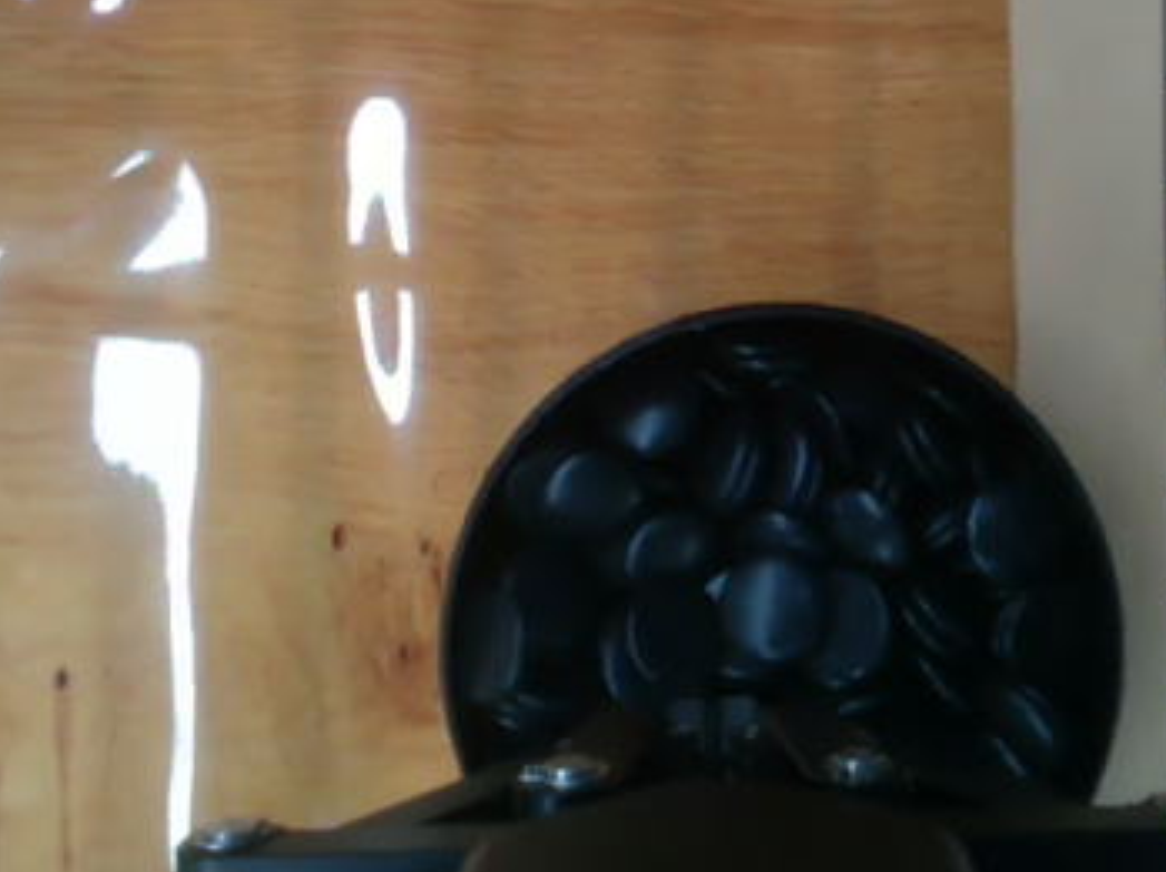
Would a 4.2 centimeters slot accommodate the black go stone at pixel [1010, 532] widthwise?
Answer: yes
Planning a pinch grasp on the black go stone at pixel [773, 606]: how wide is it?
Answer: 2.0 centimeters
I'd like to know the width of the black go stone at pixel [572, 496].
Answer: 1.7 centimeters
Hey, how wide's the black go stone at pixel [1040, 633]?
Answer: 1.8 centimeters
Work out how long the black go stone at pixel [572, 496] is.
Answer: 2.6 centimeters
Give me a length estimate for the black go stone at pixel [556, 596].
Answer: 2.3 centimeters
